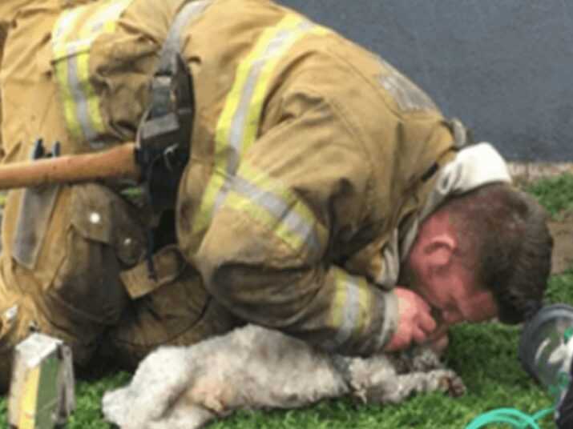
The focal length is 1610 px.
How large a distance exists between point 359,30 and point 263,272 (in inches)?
95.2

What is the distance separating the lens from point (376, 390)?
3.69 meters

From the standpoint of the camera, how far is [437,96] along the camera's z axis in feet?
18.5

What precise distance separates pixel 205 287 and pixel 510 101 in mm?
2159

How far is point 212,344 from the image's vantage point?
12.2 feet

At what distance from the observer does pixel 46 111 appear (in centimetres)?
388

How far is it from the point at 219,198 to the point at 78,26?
63 centimetres

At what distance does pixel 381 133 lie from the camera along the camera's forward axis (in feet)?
11.3

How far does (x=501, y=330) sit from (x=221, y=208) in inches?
45.6

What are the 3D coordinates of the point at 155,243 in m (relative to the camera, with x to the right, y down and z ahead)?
(-0.31, 0.07, 3.84)

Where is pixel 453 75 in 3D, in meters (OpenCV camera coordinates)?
(0.58, -0.49, 5.62)

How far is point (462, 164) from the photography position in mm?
3650

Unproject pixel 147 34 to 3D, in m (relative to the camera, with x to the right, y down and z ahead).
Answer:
(-0.32, -0.42, 3.73)

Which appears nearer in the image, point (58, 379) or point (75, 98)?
point (58, 379)

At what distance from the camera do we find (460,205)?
12.1 ft

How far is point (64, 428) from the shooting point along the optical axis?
3262 mm

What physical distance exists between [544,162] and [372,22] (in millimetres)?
780

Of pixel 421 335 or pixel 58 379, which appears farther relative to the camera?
pixel 421 335

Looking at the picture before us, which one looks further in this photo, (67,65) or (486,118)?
(486,118)

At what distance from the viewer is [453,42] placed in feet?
18.4

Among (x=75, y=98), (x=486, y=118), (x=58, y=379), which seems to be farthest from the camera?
(x=486, y=118)

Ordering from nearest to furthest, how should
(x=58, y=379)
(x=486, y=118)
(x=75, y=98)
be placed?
(x=58, y=379), (x=75, y=98), (x=486, y=118)

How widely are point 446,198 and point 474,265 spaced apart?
17 centimetres
